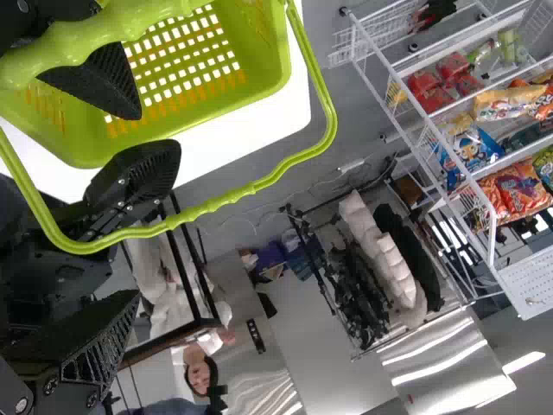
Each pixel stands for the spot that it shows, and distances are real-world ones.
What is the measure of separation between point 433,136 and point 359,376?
4.07 meters

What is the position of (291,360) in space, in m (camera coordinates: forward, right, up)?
(4.684, 0.218, -2.161)

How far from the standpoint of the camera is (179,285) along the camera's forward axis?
2.37m

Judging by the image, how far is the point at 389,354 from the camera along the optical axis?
10.866 feet

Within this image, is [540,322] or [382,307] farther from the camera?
[540,322]

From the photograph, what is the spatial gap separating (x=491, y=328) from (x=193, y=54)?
7.81m

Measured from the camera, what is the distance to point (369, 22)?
5.120ft

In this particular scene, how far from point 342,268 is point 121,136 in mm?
2880

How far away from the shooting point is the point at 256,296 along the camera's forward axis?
3.78m

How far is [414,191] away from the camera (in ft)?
12.05

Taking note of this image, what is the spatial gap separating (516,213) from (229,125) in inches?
49.08

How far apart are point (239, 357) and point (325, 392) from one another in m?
1.67

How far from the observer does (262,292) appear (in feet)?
16.30

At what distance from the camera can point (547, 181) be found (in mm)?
1358

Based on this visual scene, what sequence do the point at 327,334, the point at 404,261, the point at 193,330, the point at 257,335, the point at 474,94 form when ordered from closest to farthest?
the point at 474,94
the point at 193,330
the point at 404,261
the point at 257,335
the point at 327,334

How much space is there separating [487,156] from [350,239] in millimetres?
2137

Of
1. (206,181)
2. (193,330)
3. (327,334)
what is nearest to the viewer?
(193,330)

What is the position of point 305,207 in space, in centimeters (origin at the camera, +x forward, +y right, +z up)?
(364.3, 31.6, -4.0)

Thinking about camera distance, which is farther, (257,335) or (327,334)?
(327,334)

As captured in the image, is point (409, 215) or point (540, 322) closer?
point (409, 215)

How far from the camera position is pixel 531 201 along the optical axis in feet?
4.37

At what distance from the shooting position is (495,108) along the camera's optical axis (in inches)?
52.37

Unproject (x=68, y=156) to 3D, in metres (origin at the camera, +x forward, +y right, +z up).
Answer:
(0.342, -0.210, 0.048)
